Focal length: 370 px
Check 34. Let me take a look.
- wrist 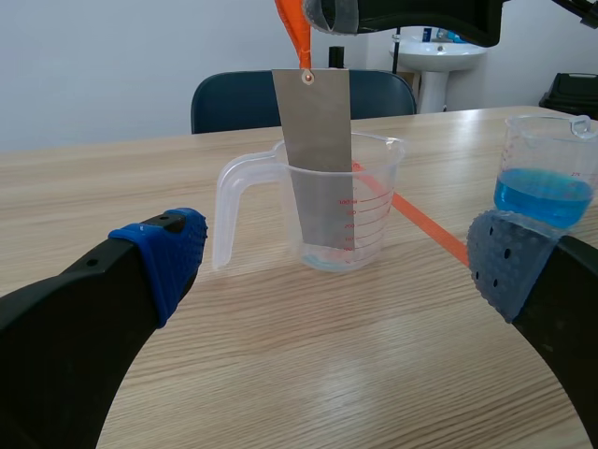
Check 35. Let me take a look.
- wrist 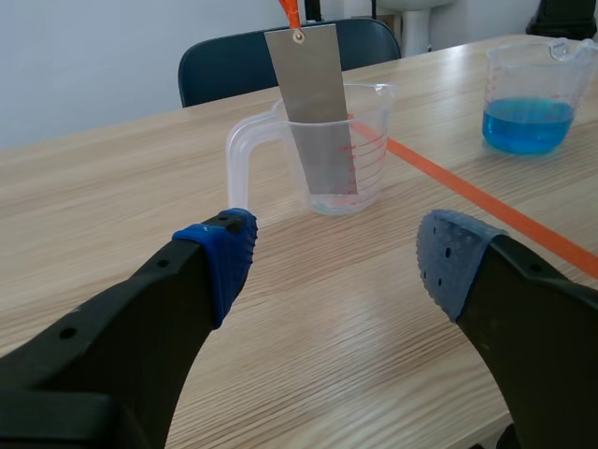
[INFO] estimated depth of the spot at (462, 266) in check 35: 11.3 cm
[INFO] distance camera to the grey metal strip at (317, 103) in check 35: 24.2 cm
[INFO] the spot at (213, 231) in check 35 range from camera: 11.2 cm
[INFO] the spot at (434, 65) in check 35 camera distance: 65.5 cm
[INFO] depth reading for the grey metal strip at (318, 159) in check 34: 22.5 cm
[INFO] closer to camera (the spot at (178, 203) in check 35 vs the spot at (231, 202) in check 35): The spot at (231, 202) in check 35
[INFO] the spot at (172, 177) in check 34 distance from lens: 43.9 cm
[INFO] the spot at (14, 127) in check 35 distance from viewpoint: 94.5 cm
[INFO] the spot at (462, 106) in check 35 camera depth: 48.2 cm
